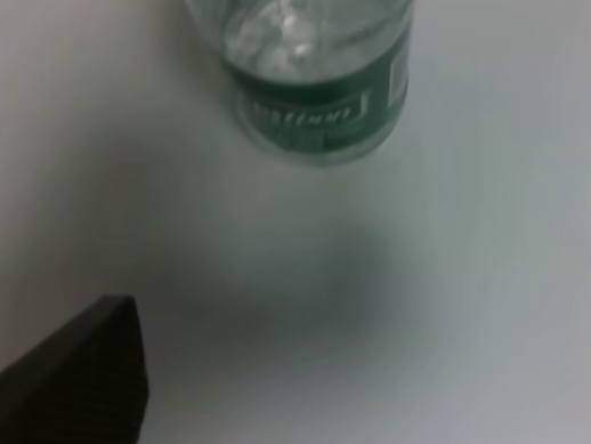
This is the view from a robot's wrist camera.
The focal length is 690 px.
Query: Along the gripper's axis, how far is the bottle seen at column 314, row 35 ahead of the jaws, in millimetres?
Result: 63 millimetres
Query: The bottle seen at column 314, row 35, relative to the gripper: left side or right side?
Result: left
